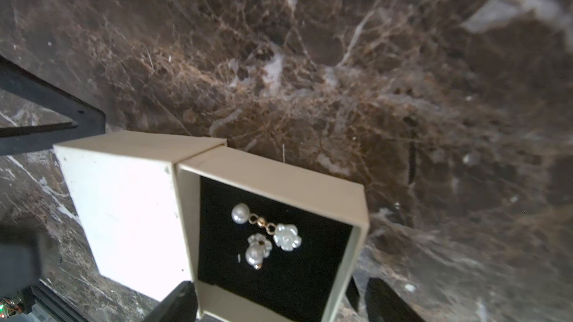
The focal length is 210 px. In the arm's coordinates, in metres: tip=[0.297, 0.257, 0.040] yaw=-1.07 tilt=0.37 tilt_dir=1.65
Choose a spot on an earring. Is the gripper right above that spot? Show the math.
Earring: pixel (285, 232)
Going straight down, the gripper lands at: (299, 250)
Offset right in the picture ≈ 0.000 m
Offset up in the picture ≈ 0.026 m
Picture right, in the arm's axes = (cos(yaw), sin(yaw)) = (cos(-1.07), sin(-1.07)) = (0.480, -0.877)
Picture up, in the arm's axes = (-sin(yaw), cos(yaw)) = (0.877, 0.480)
Move = offset right × picture right + offset up × picture up = 0.000 × (0.480, -0.877) + 0.026 × (0.877, 0.480) = (0.023, 0.012) m
New position = tip + move = (0.297, 0.257) + (0.023, 0.012) = (0.320, 0.269) m
Length of the move = √(0.023² + 0.012²) = 0.026 m
Lined up (within 0.02 m)? 0.026 ≥ 0.02, so no
